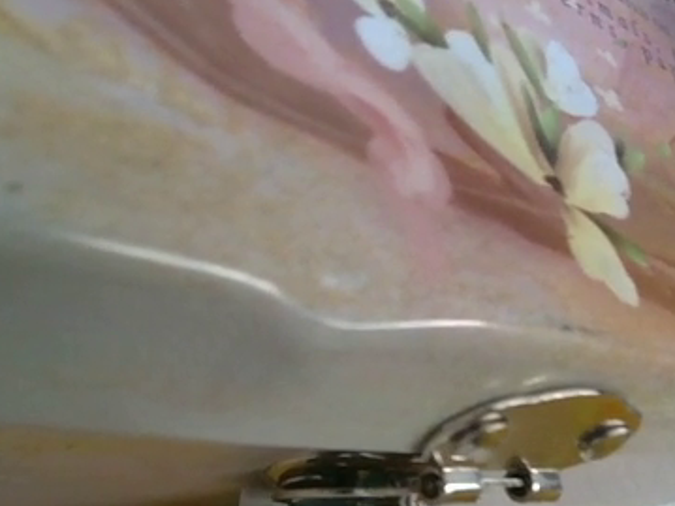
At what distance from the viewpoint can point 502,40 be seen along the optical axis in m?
0.065

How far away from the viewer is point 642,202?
6.7cm

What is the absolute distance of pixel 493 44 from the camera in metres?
0.063

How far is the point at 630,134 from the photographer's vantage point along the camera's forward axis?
0.073 meters

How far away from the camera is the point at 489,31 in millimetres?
64

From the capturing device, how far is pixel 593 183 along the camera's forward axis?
0.063 meters

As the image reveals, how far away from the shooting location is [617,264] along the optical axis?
0.059 meters

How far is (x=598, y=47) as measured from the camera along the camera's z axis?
0.079 m

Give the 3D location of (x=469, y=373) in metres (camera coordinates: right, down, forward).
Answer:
(0.009, 0.008, 0.050)
